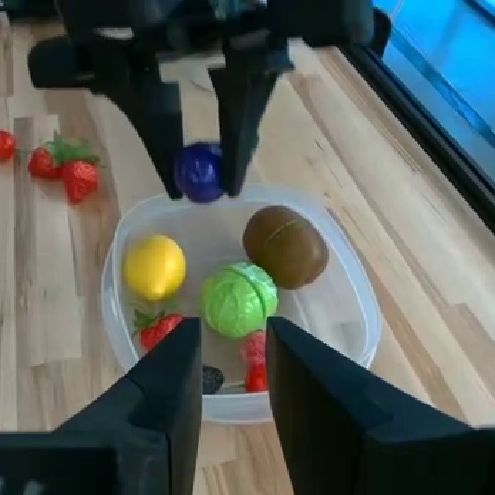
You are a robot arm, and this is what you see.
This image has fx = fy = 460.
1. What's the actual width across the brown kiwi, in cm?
About 4.5cm
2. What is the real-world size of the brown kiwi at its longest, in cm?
About 6.4cm
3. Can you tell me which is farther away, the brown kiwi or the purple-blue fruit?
The brown kiwi
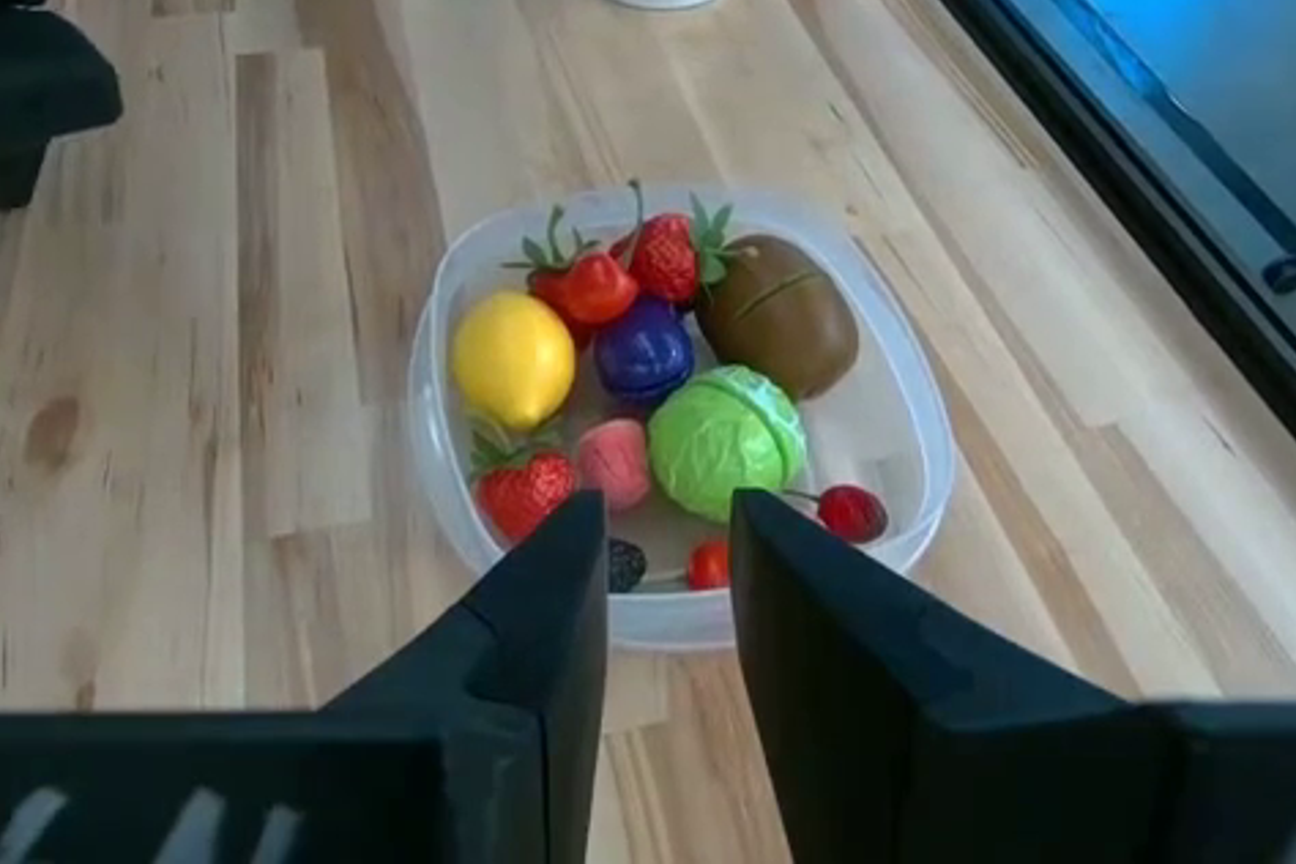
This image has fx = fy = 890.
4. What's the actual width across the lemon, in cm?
About 4.7cm
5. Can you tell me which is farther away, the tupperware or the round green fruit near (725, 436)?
The tupperware
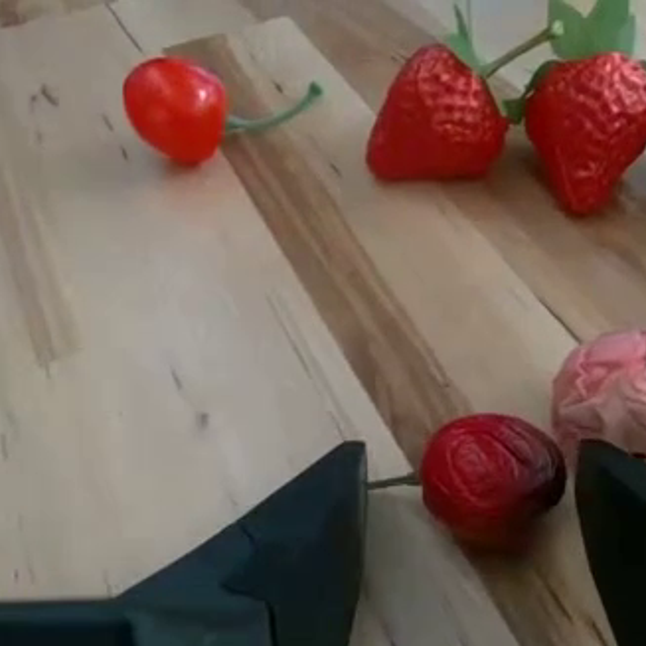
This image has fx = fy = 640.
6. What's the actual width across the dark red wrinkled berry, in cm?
About 2.1cm
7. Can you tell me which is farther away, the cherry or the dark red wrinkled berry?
The cherry
